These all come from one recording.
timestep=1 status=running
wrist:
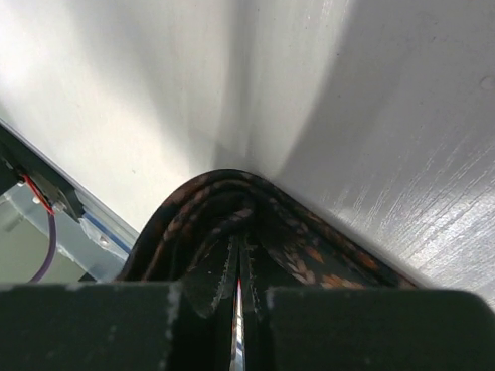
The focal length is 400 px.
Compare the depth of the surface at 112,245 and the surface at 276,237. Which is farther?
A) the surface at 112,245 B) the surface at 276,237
A
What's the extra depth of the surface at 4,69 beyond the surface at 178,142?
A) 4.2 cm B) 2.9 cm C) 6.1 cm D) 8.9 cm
D
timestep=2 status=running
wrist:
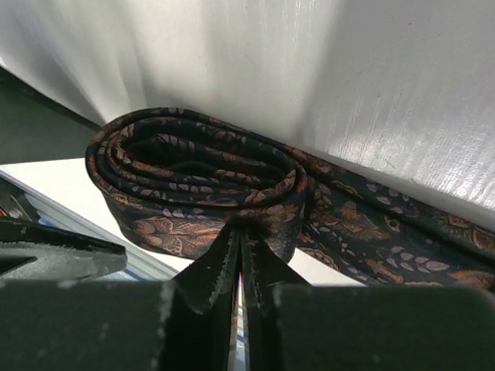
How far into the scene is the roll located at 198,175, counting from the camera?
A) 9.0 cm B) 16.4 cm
B
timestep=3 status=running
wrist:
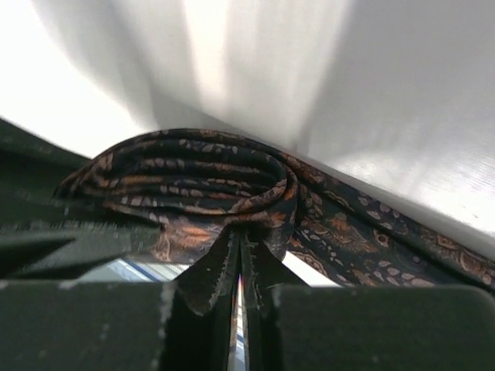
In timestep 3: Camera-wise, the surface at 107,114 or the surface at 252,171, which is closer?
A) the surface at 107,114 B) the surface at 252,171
B
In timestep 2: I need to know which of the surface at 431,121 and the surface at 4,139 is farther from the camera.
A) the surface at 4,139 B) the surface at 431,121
A
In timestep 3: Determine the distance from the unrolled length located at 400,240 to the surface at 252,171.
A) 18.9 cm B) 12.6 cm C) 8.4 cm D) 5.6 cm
D
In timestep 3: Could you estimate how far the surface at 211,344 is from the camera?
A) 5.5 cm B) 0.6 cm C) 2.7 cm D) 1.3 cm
A
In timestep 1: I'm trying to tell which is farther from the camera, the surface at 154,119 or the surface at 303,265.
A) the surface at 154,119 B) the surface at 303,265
A
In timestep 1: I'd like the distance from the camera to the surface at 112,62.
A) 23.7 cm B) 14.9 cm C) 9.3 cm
B
